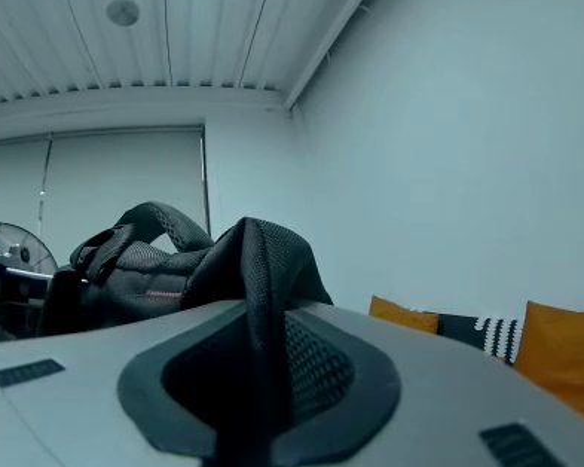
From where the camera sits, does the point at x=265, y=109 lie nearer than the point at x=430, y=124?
no
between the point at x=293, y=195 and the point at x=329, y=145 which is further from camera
The farther one is the point at x=293, y=195.
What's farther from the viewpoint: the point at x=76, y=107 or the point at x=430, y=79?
I think the point at x=76, y=107.
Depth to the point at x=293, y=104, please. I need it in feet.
The camera is 7.0 ft from the point at x=293, y=104.
